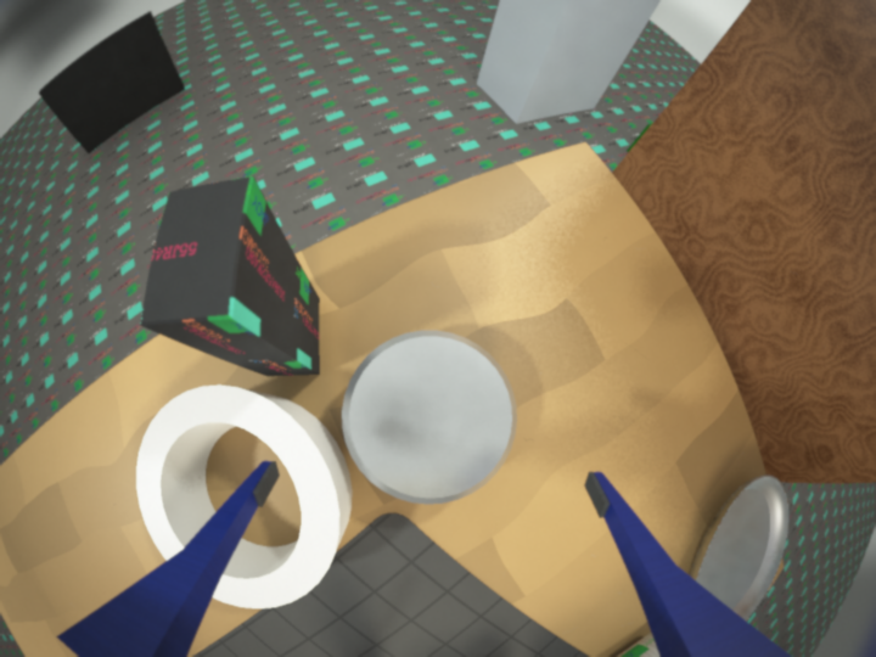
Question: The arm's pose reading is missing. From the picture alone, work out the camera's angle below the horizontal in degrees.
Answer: approximately 74 degrees

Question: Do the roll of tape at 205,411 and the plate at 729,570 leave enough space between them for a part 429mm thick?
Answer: nope

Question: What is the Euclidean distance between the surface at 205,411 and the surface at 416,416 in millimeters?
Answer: approximately 100mm

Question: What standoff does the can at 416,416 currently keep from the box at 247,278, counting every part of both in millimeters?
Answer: approximately 22mm

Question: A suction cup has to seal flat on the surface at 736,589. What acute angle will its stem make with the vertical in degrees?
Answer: approximately 0 degrees

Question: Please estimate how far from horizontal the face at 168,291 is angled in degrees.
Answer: approximately 0 degrees

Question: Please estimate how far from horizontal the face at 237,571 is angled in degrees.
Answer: approximately 90 degrees

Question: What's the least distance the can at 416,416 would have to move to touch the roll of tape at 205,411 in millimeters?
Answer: approximately 9mm

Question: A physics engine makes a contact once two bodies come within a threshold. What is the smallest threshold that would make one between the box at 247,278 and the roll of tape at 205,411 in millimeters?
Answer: approximately 10mm

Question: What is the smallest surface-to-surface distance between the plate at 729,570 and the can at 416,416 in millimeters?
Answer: approximately 192mm

